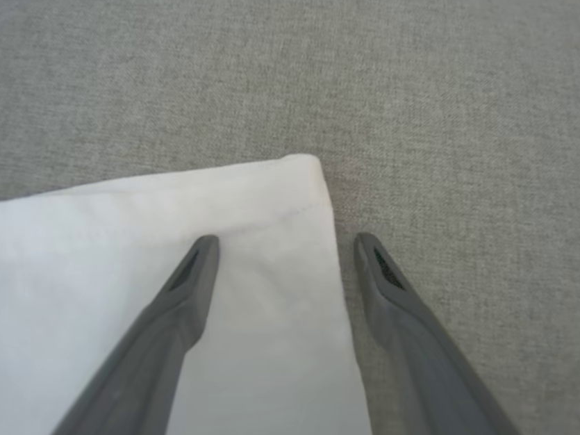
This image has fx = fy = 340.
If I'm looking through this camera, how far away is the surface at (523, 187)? 0.113 m
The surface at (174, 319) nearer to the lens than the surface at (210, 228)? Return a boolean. True
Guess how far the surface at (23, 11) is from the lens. 0.131 m
